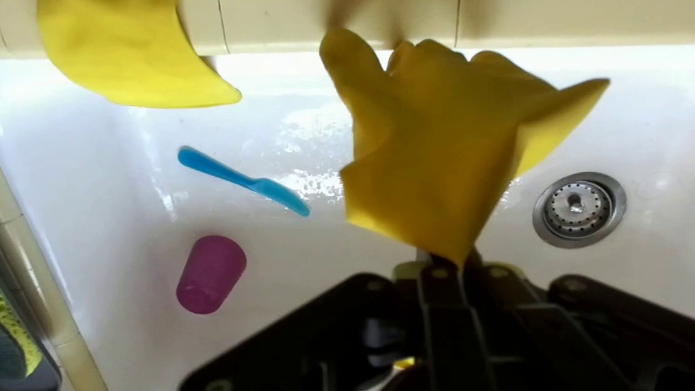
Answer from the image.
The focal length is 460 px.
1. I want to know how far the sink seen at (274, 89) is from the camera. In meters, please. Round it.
0.52 m
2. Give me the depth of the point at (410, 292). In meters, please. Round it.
0.13 m
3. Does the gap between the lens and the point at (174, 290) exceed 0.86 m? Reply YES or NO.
NO
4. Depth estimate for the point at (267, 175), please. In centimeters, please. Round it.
58 cm
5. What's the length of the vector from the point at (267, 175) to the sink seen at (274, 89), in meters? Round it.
0.11 m
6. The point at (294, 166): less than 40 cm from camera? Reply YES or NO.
NO
